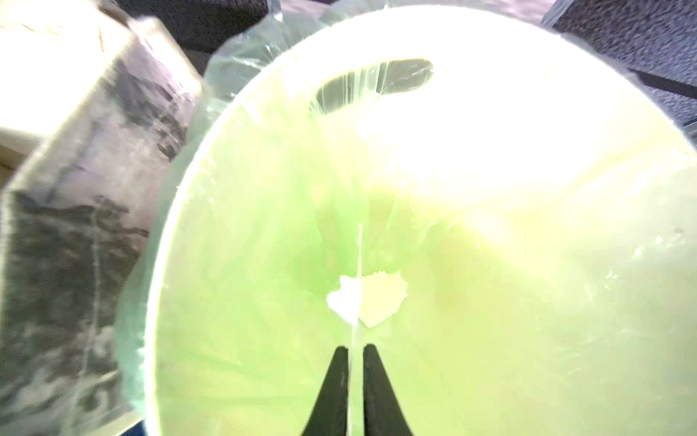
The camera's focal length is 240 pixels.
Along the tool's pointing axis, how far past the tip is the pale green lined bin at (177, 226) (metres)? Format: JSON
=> {"result_m": 0.011}
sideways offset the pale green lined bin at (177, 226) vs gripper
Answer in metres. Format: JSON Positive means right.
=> {"right_m": -0.061}
